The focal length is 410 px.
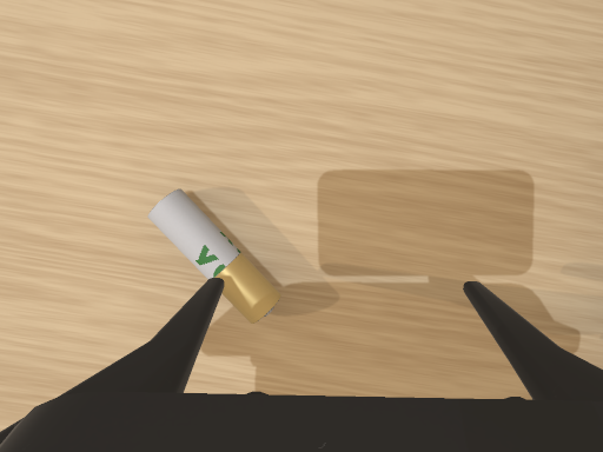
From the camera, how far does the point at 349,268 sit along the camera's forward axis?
14.7 cm

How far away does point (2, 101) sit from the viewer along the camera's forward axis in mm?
138

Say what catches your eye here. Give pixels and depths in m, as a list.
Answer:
- battery [214,254]: 0.130 m
- tray [306,181]: 0.144 m

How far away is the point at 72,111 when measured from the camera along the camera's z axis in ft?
0.455

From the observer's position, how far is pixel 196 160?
0.142 metres

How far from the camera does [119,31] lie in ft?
0.450

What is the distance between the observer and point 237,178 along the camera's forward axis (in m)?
0.143

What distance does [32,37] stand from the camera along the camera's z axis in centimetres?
13.6

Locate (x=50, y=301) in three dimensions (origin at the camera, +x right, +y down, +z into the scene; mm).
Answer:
(-89, 27, 144)

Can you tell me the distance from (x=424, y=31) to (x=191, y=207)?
101mm

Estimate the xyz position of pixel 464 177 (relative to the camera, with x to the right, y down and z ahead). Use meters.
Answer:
(0.059, -0.018, 0.146)

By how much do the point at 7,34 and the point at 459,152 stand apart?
6.30 inches

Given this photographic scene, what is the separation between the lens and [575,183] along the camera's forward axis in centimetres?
14.8

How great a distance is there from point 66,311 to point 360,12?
0.483 ft
